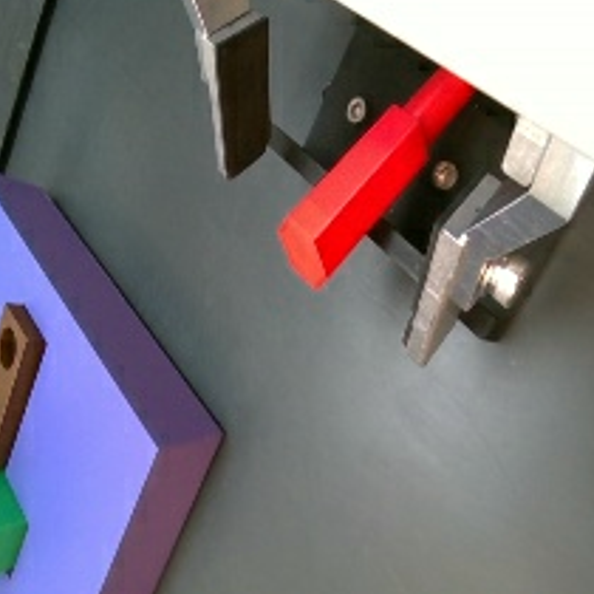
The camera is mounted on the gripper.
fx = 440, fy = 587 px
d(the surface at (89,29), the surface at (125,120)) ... 77 millimeters
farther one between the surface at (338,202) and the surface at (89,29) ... The surface at (89,29)
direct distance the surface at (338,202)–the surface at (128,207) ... 213 millimeters
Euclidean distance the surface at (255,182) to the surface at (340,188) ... 118 millimeters
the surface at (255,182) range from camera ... 258 millimeters
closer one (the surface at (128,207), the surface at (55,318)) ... The surface at (55,318)
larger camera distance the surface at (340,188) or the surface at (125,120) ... The surface at (125,120)
